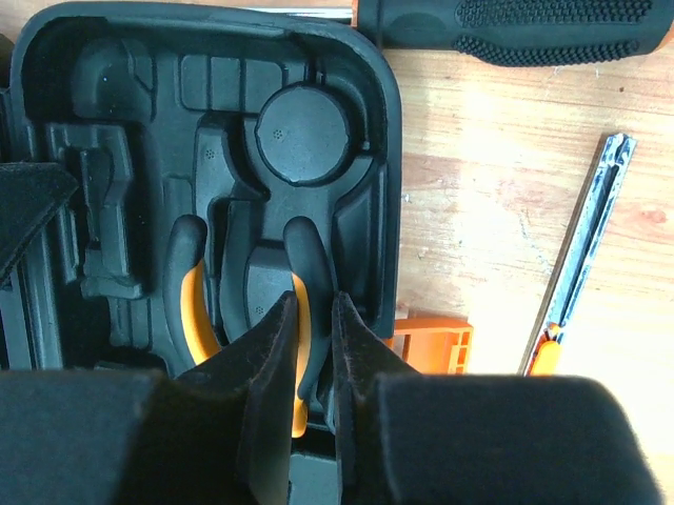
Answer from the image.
How far does the camera sit from pixel column 277, row 307? 5.0 in.
From this vantage point, how far off is pixel column 265, row 227? 6.6 in.
pixel column 382, row 316 vs pixel column 270, row 360, which is further away Pixel column 382, row 316.
How far is pixel column 666, row 158 from me, looking through this camera? 5.9 in.
Is the separation between pixel column 285, row 310 and the camera under 10 in? Yes.
Can you tell how far pixel column 340, row 236 is from the camera? 5.8 in.
